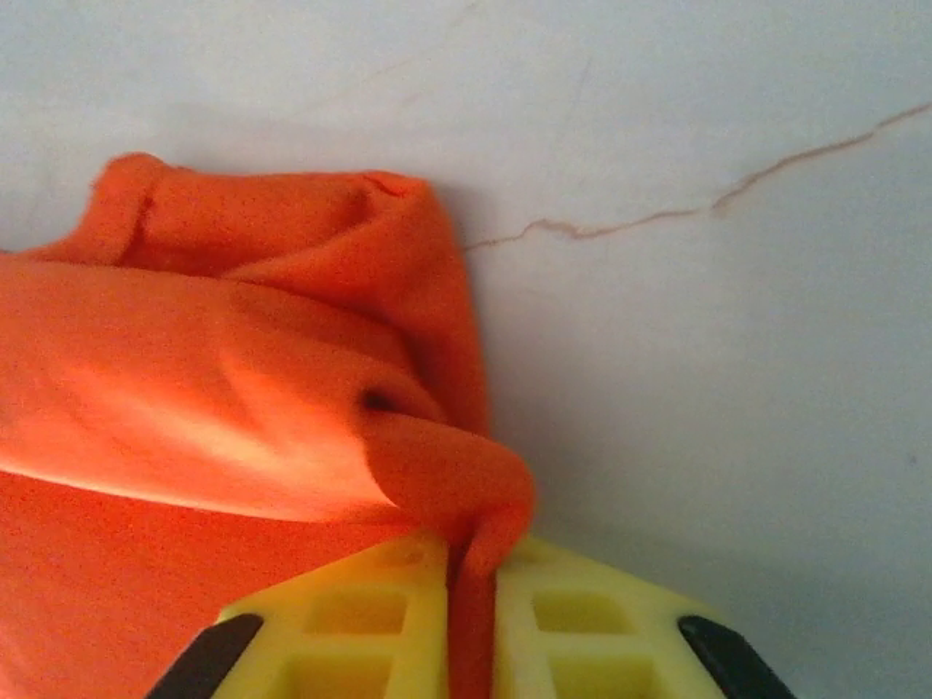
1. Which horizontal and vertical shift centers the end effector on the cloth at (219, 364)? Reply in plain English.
1.5 in to the left and 1.3 in up, then it's aligned.
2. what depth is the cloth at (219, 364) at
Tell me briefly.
3.3 in from the camera.
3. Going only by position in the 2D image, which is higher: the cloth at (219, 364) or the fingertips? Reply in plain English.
In the 2D image, the cloth at (219, 364) appears higher than the fingertips.
